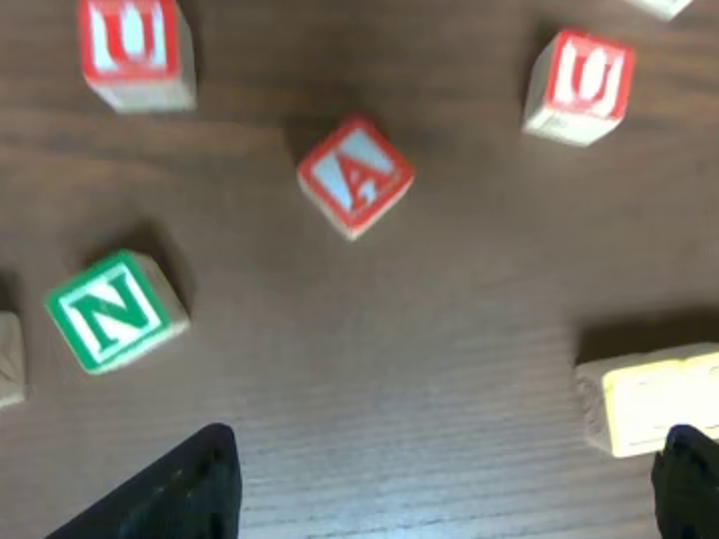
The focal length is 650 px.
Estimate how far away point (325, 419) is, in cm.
24.1
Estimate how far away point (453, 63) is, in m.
0.264
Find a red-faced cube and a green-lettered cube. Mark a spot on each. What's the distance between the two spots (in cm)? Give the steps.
Red-faced cube: at (133, 31), depth ≈ 21.5 cm
Green-lettered cube: at (115, 311), depth ≈ 20.5 cm
Difference across the image ≈ 9.2 cm
Depth difference = 21.5 - 20.5 = 1.0 cm
Total distance = √(difference across the image² + depth difference²) = √(9.2² + 1.0²) = 9.3 cm
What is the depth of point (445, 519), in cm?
24.4
